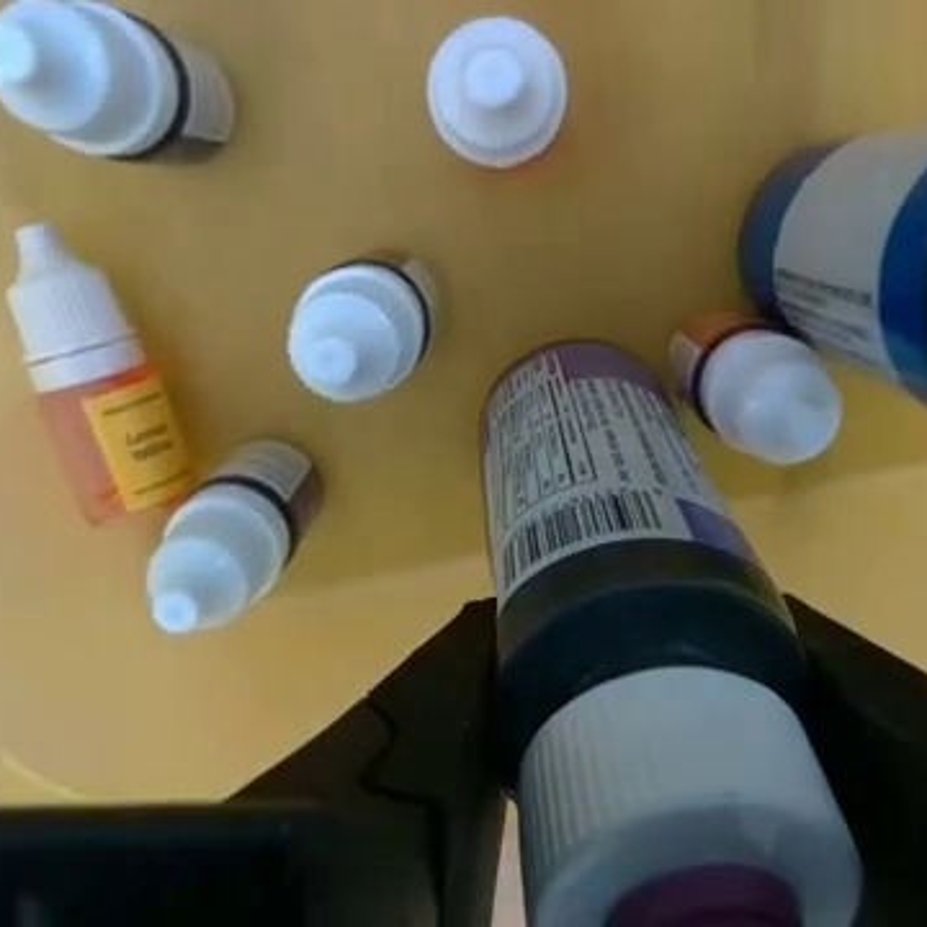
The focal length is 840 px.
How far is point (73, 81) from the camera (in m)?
0.098
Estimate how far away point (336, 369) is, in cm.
11.0
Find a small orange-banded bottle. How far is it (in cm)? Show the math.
Location: (106, 408)
Endpoints: (34, 225), (145, 508)
Size in pixels = sqrt((145 - 34)**2 + (508 - 225)**2) = 304 px
Physical size ~ 4.8 cm
Distance = focal length * physical size / size in pixels = 840 * 4.8 / 304 = 13.3 cm
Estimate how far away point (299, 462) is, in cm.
15.1
